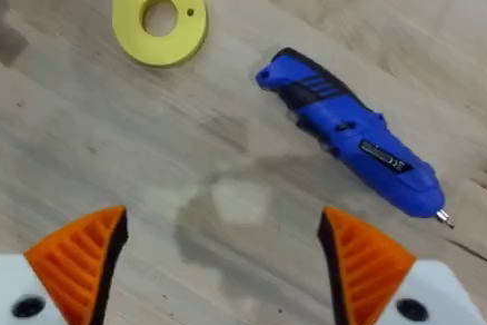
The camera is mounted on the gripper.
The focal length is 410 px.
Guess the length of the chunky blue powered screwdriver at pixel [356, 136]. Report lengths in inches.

8 inches

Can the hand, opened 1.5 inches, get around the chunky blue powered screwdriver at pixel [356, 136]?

no

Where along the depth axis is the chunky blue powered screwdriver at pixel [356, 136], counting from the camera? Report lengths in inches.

14 inches

